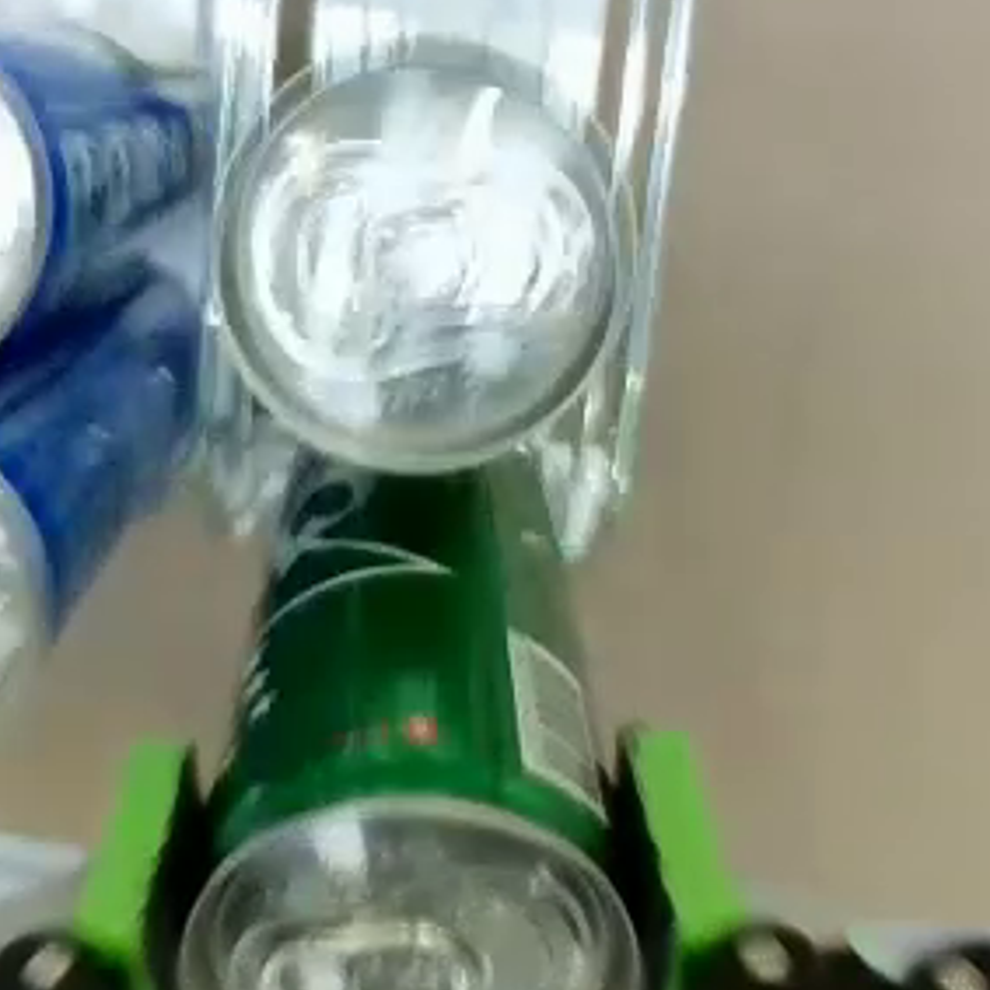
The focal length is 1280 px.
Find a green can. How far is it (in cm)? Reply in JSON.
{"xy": [411, 953], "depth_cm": 11.5}
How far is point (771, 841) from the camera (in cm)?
34.3
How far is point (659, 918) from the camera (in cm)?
11.2
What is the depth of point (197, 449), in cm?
31.0
